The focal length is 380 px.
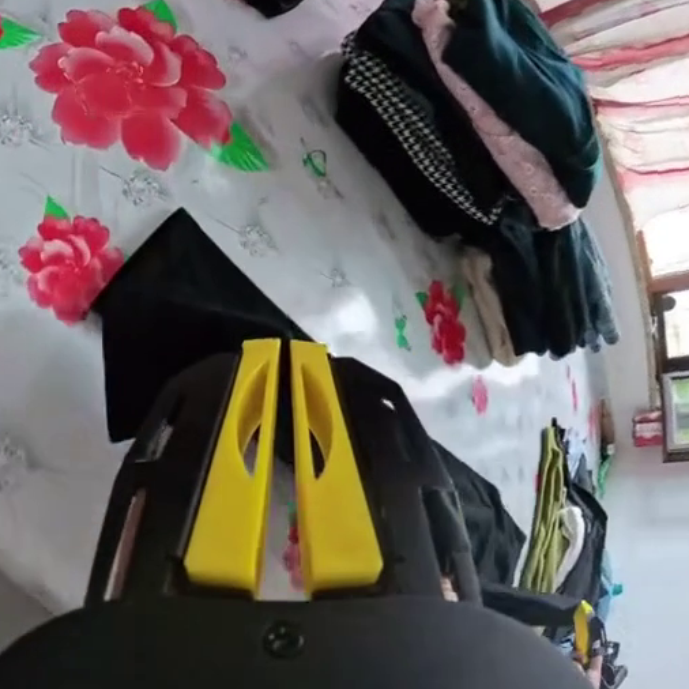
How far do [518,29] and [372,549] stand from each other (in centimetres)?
56.9

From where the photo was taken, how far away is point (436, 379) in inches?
22.19

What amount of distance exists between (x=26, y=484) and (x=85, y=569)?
71 millimetres

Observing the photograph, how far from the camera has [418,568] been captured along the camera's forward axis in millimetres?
63

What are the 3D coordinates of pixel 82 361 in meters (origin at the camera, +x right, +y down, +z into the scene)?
(-0.171, 0.012, 0.214)

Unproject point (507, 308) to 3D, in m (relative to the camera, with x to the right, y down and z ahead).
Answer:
(0.295, -0.064, 0.663)

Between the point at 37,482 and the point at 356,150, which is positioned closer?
the point at 37,482

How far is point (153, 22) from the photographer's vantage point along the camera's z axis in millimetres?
278

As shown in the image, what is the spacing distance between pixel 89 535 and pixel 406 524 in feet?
0.775

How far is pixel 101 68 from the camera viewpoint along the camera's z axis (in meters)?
0.237

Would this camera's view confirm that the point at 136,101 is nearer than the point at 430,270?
Yes

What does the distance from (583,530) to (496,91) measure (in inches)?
44.89

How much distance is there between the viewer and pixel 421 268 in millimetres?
582

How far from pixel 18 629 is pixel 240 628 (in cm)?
25.9

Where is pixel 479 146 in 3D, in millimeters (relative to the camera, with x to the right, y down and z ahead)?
(170, -236, 418)

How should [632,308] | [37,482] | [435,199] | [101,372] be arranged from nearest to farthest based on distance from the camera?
[37,482], [101,372], [435,199], [632,308]

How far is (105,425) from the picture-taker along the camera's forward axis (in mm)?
219

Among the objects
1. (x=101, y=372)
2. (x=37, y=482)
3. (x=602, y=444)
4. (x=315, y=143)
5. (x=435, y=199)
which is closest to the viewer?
(x=37, y=482)

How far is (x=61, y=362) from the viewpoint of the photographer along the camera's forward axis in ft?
0.665

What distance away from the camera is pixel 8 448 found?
16.7 cm

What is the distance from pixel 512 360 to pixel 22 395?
2.486 feet

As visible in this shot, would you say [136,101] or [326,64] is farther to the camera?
[326,64]

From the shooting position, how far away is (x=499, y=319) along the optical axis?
69.5 centimetres
